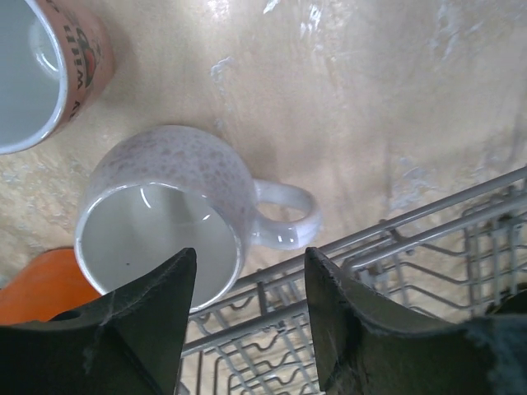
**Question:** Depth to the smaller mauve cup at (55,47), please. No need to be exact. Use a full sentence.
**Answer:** The photo places the smaller mauve cup at (55,47) at a depth of 11 centimeters.

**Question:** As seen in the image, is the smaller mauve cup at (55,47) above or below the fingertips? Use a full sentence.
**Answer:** In the image, the smaller mauve cup at (55,47) is above the fingertips.

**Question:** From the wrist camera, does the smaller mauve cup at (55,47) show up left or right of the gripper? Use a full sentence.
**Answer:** Compared with the jaws, the smaller mauve cup at (55,47) is off to the left.

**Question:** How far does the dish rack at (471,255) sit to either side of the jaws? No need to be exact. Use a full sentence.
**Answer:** The sideways correction needed to align the end effector with the dish rack is 19 centimeters to the right.

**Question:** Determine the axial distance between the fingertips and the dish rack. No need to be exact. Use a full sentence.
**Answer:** The along-axis distance from the fingertips to the dish rack works out to 7 centimeters.

